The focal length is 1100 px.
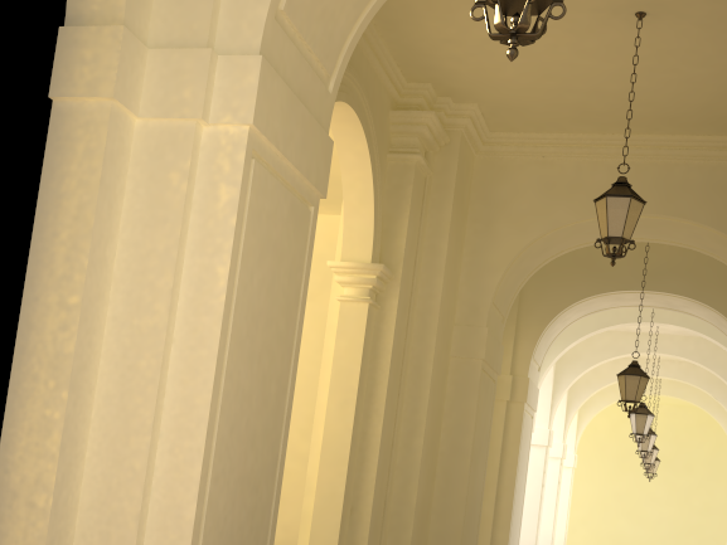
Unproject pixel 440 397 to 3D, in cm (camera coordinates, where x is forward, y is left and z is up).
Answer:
(1432, -100, -162)

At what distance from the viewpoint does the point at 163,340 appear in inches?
252

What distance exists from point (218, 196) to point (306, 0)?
1.52 m

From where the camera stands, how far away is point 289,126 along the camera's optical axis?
23.7 feet

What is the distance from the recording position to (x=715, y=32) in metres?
11.6

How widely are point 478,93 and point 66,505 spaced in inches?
355

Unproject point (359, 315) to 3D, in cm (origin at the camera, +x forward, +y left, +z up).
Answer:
(1298, 5, -51)

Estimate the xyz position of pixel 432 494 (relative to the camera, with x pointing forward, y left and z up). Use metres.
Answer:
(14.30, -0.91, -2.90)

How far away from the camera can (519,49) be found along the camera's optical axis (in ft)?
41.2

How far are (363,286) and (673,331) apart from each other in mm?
15795

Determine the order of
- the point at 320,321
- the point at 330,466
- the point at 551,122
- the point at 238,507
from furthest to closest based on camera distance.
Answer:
1. the point at 320,321
2. the point at 551,122
3. the point at 330,466
4. the point at 238,507

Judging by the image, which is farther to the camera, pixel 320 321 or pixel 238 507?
pixel 320 321

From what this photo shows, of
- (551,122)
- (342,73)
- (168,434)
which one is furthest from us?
(551,122)

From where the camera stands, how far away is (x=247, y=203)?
6.73 metres

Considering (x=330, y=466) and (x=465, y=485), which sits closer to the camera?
(x=330, y=466)

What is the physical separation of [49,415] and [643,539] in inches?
1403

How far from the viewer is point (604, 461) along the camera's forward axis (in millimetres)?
39714

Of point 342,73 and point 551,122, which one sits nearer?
point 342,73

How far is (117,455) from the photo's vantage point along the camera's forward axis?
20.7 feet

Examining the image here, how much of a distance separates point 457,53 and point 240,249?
680 centimetres

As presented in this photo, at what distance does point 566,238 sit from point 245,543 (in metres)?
9.46

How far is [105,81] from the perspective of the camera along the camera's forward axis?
21.3 feet

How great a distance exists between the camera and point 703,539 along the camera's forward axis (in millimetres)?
38168
